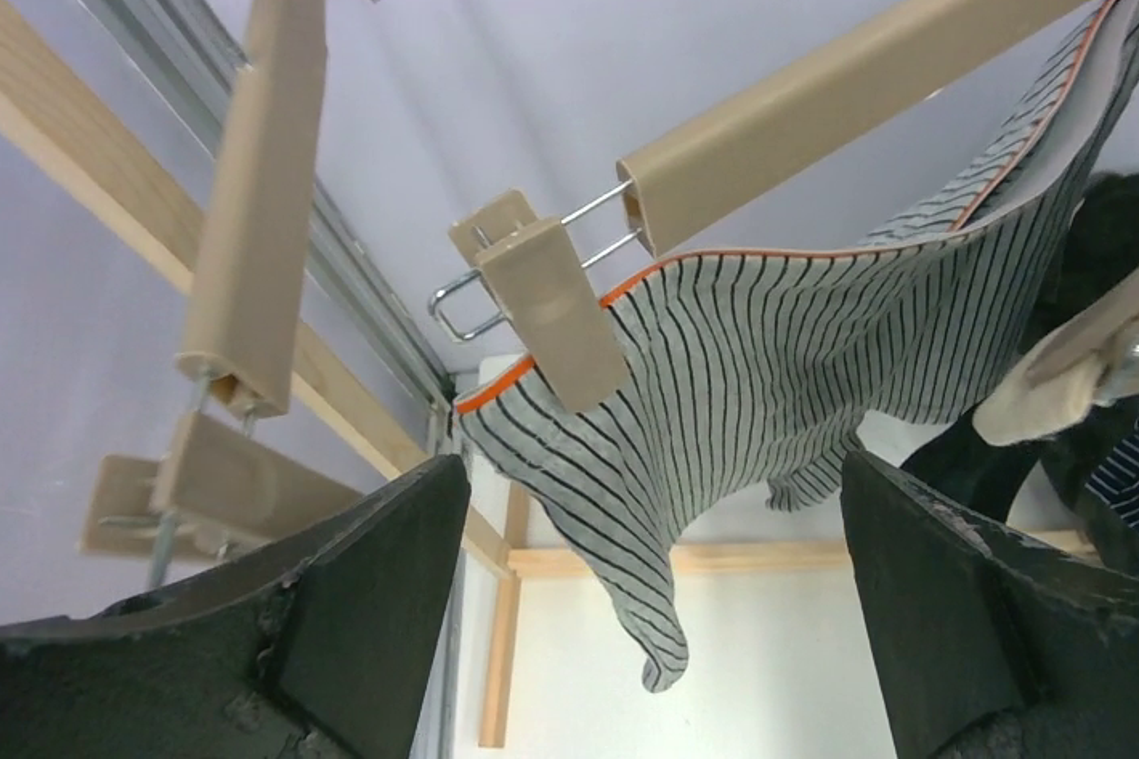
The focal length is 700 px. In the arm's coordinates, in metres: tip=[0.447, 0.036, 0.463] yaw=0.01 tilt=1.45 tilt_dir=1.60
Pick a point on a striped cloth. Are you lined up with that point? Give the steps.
Striped cloth: at (778, 340)
Going straight down, the gripper lands at: (732, 715)
Error right in the picture ≈ 0.036 m
Error up in the picture ≈ 0.079 m
Picture right, in the arm's axes = (cos(yaw), sin(yaw)) = (cos(0.01), sin(0.01)) = (1.000, 0.010)
Picture up, in the arm's axes = (-sin(yaw), cos(yaw)) = (-0.010, 1.000)
Move = error right × picture right + error up × picture up = 0.036 × (1.000, 0.010) + 0.079 × (-0.010, 1.000) = (0.035, 0.079) m
New position = tip + move = (0.447, 0.036) + (0.035, 0.079) = (0.482, 0.115) m
Length of the move = √(0.035² + 0.079²) = 0.086 m
Lined up (within 0.02 m)? 0.086 ≥ 0.02, so no
